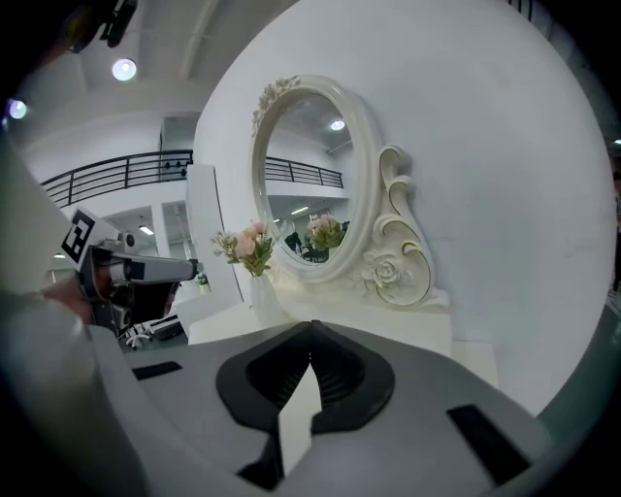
estimated depth of the flowers at (249, 248) (inches): 13.0
the flowers at (249, 248) ↔ the spot at (235, 182) distance (inches): 27.5
distant one of the spot at (219, 151), the spot at (370, 183): spot at (219, 151)
